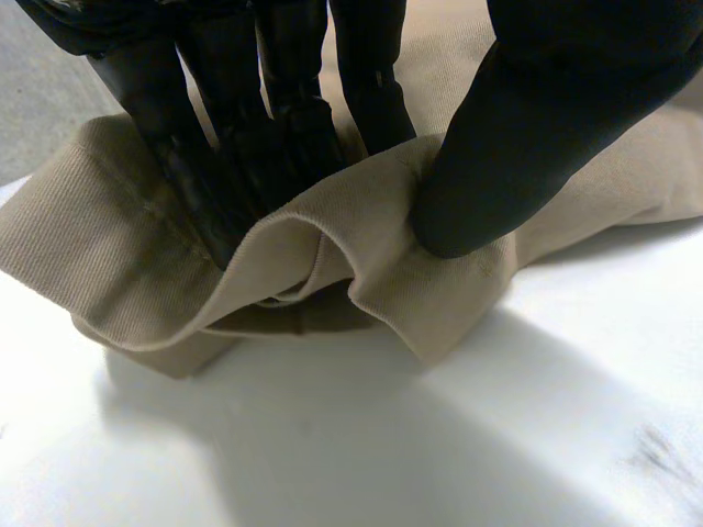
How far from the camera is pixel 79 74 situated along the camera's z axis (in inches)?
21.30

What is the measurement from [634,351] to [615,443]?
0.136 feet

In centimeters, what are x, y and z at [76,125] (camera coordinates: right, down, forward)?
(-36.0, -18.5, 55.6)

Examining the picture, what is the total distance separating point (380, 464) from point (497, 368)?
0.063 meters

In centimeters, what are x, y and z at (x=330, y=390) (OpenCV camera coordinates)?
(-1.0, 5.3, 18.5)

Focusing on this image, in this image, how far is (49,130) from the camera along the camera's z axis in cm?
54.1

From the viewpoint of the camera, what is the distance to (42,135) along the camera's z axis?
538mm

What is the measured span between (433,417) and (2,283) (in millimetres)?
256

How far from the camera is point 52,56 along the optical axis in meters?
0.520

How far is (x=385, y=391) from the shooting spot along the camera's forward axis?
18.2 centimetres

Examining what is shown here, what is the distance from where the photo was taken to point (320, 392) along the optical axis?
7.29 inches

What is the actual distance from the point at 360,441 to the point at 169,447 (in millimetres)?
79

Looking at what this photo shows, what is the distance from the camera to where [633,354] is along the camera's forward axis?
179 mm

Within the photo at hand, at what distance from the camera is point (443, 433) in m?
0.169
